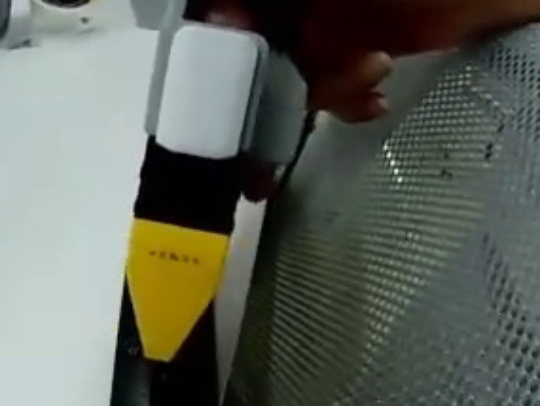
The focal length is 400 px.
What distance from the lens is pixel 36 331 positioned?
142mm

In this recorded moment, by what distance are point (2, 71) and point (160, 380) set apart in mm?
450

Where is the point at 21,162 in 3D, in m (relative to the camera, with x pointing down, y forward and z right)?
(-0.033, 0.239, -0.168)

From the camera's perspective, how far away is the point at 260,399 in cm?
14.1

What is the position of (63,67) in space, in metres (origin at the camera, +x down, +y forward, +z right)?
(-0.163, 0.396, -0.224)

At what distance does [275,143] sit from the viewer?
112 mm

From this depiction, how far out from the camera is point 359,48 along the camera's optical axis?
12.9 cm

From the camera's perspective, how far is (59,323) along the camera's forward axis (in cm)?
14.8

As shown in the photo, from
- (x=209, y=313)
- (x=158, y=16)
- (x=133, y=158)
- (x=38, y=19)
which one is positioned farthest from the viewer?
(x=38, y=19)

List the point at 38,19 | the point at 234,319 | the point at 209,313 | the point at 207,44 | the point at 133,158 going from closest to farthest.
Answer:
1. the point at 207,44
2. the point at 209,313
3. the point at 234,319
4. the point at 133,158
5. the point at 38,19

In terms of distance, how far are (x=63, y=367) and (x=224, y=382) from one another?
6.5 centimetres

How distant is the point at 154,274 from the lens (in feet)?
0.328

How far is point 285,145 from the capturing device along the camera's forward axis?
0.113 m

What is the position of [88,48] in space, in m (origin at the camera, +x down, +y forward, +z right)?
(-0.212, 0.463, -0.225)

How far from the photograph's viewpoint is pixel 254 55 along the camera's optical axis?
0.291 ft

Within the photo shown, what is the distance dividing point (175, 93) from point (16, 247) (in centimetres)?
14.7

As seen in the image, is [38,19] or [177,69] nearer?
[177,69]

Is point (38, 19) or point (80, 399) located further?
point (38, 19)

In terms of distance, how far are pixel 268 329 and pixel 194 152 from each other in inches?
3.84

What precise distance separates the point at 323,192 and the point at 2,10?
0.543 meters

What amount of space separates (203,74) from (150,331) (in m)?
0.069

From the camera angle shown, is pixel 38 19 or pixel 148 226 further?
pixel 38 19

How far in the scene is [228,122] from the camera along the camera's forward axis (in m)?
0.091
